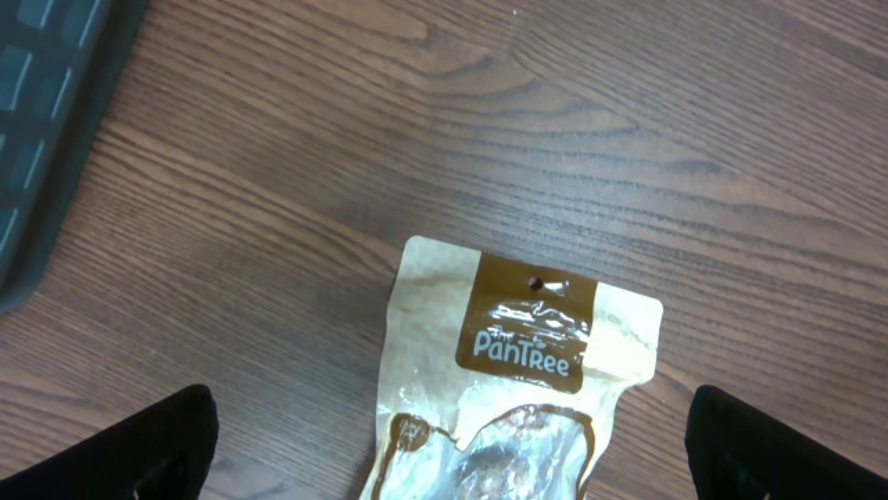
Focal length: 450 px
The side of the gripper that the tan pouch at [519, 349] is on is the right.
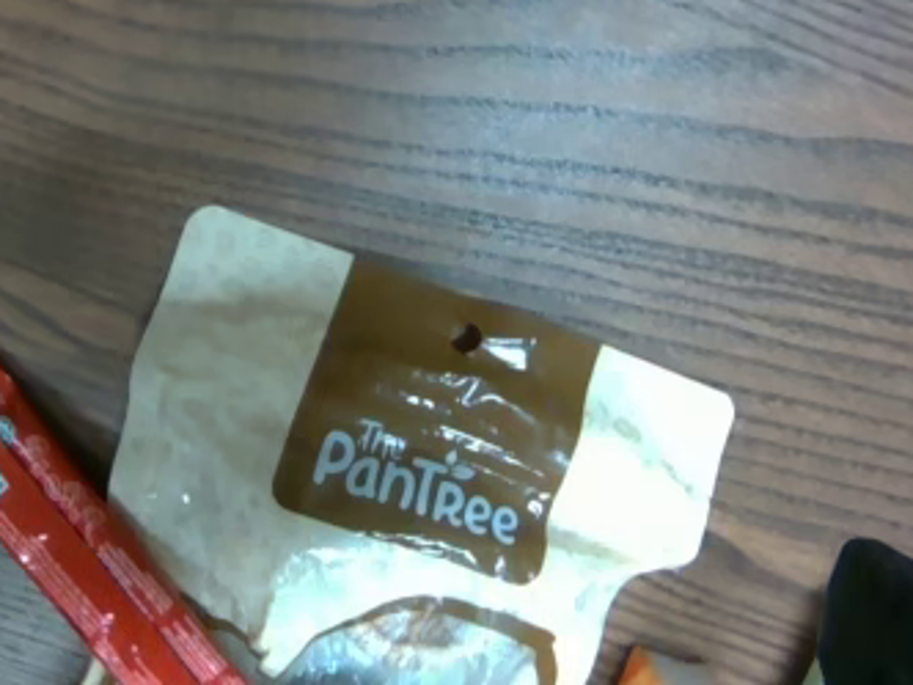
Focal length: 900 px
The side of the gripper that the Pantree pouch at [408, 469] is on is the right.
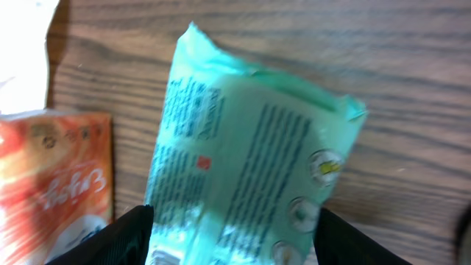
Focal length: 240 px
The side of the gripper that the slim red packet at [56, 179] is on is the left.
